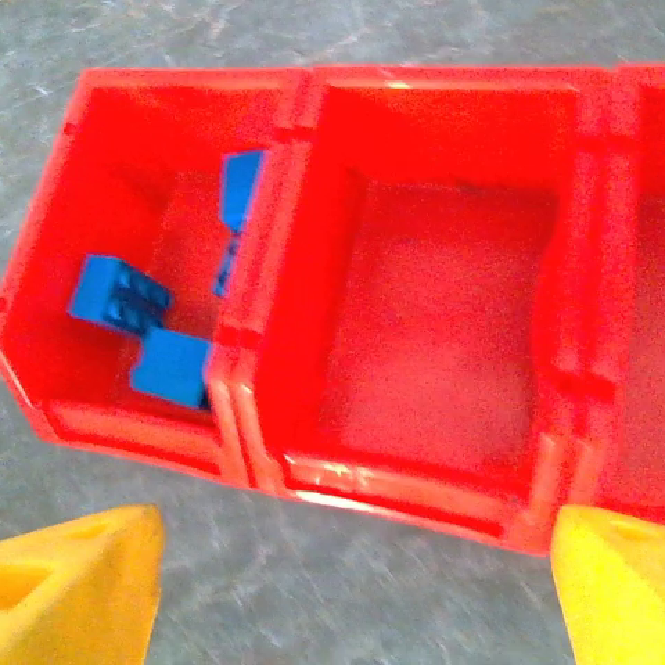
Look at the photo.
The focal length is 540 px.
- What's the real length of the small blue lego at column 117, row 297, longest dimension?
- 46 millimetres
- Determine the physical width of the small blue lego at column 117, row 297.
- 32 millimetres
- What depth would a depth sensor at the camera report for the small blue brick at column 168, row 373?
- 257 millimetres
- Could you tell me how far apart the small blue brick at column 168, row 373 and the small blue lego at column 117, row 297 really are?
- 46 millimetres
